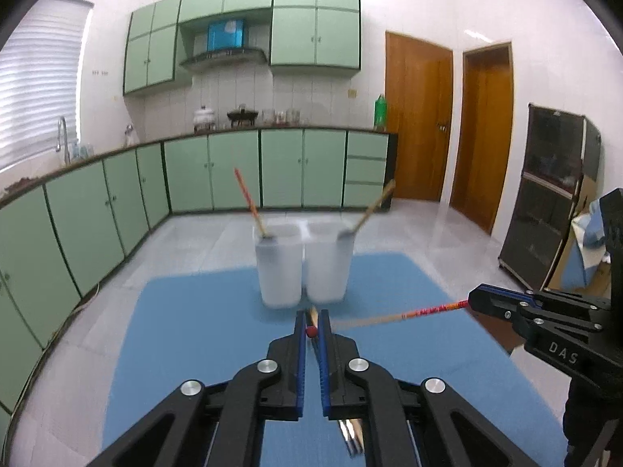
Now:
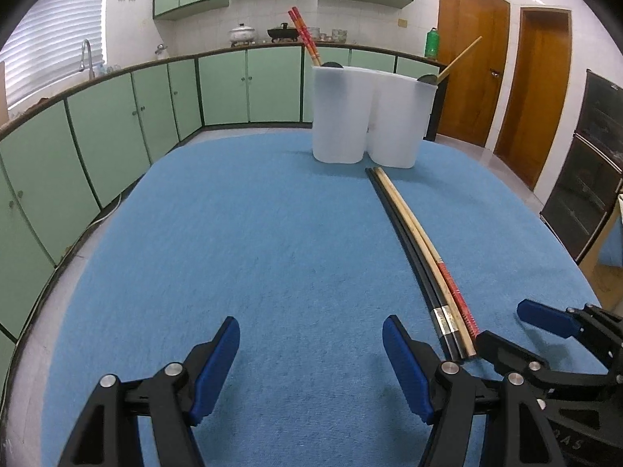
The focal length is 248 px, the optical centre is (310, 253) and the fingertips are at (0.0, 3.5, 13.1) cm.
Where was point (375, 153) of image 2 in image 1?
[311, 293]
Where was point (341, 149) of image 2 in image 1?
[282, 296]
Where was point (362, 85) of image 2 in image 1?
[292, 253]
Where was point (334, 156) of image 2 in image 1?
[278, 301]
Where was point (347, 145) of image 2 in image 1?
[286, 293]
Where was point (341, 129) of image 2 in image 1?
[280, 284]
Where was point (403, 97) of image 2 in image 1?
[327, 254]
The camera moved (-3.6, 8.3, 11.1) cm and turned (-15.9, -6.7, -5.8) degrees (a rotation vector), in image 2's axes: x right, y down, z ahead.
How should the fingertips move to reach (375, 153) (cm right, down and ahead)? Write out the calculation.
Same point in image 1: (311, 293)
Lens distortion: too large to triangulate
Depth by eye ≈ 29.2 cm
Right of the camera ≈ 8.4 cm
Down from the camera ≈ -12.7 cm
Offset = (right, down, depth) - fingertips = (8.4, -12.7, 29.2) - (0.0, 3.5, 13.1) = (8.4, -16.2, 16.1) cm
Between the fingers? no
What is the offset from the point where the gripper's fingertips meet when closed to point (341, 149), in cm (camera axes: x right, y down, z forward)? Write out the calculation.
Same point in image 1: (282, 296)
Lens distortion: too large to triangulate
Depth by eye ≈ 27.6 cm
Right of the camera ≈ 3.7 cm
Down from the camera ≈ -12.4 cm
Offset = (right, down, depth) - fingertips = (3.7, -12.4, 27.6) - (0.0, 3.5, 13.1) = (3.7, -15.9, 14.5) cm
Between the fingers? no
